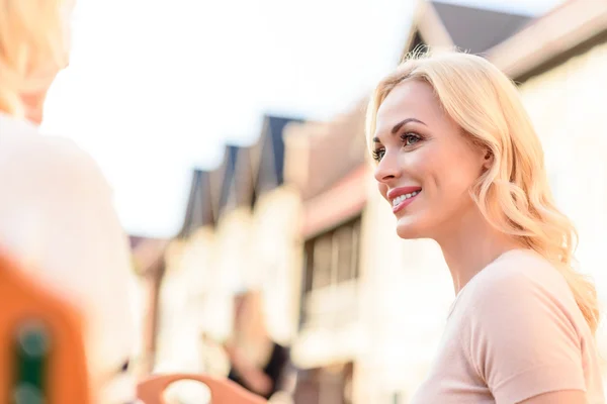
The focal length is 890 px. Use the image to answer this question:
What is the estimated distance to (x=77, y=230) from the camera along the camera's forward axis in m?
0.82

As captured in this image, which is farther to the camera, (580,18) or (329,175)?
(329,175)

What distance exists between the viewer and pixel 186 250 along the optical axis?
32.1 meters

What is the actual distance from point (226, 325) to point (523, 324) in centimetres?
2508

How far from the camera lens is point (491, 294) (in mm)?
1877

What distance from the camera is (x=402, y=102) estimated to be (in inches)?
89.1

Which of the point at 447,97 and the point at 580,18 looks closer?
the point at 447,97

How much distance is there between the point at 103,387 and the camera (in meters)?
0.80

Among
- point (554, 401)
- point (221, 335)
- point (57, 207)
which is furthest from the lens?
point (221, 335)

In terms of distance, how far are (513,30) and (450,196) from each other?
11.4 metres

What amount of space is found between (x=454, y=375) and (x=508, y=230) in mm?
378

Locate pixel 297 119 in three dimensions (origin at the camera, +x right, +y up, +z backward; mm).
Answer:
(-151, 2239, -24094)

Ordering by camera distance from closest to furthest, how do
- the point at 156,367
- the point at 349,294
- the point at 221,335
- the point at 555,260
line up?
the point at 555,260
the point at 349,294
the point at 221,335
the point at 156,367

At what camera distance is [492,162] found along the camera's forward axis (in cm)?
218

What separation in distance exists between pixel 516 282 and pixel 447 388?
0.28 metres

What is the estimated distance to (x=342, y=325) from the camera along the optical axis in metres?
16.9

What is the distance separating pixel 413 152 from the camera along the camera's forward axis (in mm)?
2215

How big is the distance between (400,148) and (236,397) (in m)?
0.75

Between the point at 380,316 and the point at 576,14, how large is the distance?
6.92m

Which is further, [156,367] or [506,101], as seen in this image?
[156,367]

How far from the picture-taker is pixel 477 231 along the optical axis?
2.14 metres

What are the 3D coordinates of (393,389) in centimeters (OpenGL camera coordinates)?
(142, -297, -1405)

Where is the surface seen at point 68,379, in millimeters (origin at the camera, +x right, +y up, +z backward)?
(-186, -140, -702)
